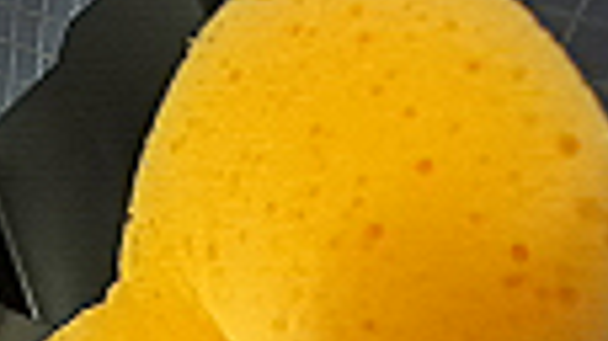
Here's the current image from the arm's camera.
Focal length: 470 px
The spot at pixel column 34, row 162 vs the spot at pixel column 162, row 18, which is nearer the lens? spot at pixel column 162, row 18
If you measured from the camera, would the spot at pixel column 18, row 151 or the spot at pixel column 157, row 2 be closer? spot at pixel column 157, row 2
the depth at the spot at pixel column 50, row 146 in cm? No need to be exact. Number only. 39
